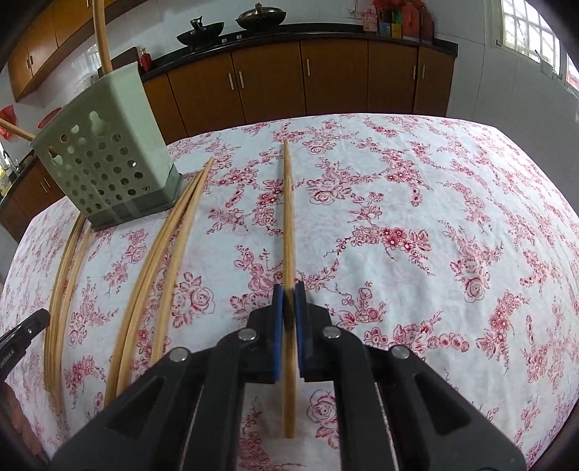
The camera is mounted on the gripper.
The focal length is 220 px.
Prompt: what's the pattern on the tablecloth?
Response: red flowers on white

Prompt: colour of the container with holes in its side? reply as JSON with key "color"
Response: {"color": "green"}

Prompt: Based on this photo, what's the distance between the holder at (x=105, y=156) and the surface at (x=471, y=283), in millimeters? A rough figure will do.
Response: 302 mm or so.

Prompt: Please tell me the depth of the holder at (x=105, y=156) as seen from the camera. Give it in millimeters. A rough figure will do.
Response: 132 mm from the camera.

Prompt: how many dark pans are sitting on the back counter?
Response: two

